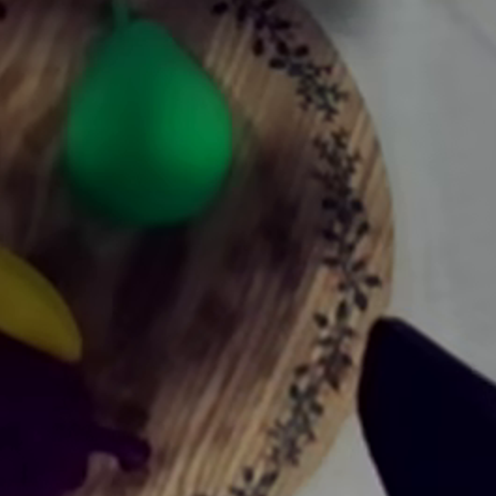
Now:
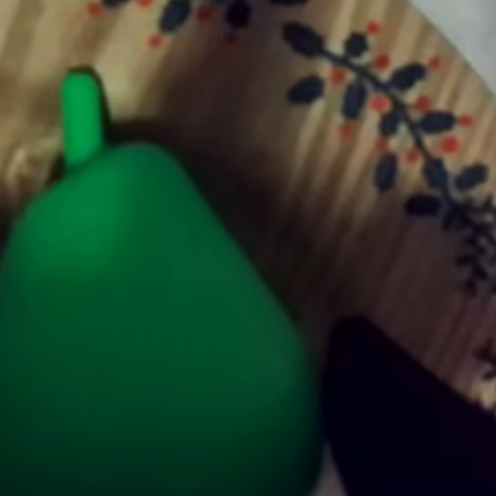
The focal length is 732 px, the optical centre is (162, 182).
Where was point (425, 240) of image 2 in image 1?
[279, 80]
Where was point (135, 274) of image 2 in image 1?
[150, 52]
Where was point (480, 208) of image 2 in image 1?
[306, 66]
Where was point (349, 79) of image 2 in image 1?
[239, 3]
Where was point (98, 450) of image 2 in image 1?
[137, 106]
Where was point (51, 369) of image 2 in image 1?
[117, 80]
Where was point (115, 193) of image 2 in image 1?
[140, 28]
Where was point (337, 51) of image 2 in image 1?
out of view
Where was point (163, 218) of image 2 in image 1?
[160, 37]
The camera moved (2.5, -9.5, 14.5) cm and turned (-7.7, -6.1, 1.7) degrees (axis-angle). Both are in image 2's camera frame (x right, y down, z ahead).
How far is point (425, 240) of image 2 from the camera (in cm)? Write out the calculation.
Match in image 1: (279, 80)
Lens distortion: too large to triangulate
Depth ~ 13.9 cm
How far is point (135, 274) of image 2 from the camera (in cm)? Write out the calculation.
Match in image 1: (150, 52)
Lens distortion: small
Without the rotation = (150, 52) rotated by (7.7, 6.1, -1.7) degrees = (224, -54)
Shift in y = -54 - 274 = -328 px
Pixels from centre = -54 - 182 = -236 px
Depth = (focal length * move down - pixels from centre * move ahead) / shift = (732 * (-9.5) - (-236) * 14.5) / (-328) = (-6954 - (-3422)) / (-328) = -3532 / (-328) = 10.8 cm
